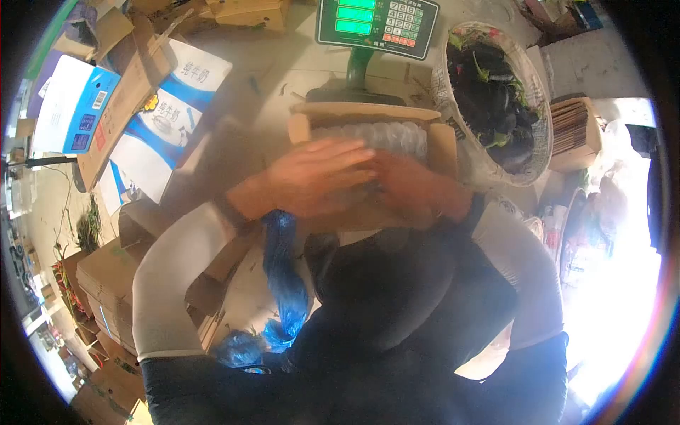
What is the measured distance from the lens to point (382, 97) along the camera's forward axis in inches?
22.97

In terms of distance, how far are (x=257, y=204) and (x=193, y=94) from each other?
321 mm

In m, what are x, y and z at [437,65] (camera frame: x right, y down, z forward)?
(0.323, -0.412, 0.515)

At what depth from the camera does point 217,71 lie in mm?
373

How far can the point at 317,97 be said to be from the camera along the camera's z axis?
578mm

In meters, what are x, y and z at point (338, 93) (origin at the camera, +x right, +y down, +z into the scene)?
(0.017, -0.315, 0.586)

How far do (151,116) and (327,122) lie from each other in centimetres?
43.6

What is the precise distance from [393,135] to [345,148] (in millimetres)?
116

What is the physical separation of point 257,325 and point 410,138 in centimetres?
86.9

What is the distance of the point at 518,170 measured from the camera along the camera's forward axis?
569 millimetres

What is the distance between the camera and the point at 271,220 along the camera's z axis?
637mm

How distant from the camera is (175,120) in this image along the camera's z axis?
1.228 ft

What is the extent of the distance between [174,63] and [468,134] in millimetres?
764

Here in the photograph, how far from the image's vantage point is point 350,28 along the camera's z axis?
0.33m

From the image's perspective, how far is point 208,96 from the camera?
381 mm

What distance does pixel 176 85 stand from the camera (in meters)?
0.36

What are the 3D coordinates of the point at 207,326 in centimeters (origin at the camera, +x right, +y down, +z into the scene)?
(-40.5, 40.9, 53.5)

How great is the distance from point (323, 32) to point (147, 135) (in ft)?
1.54
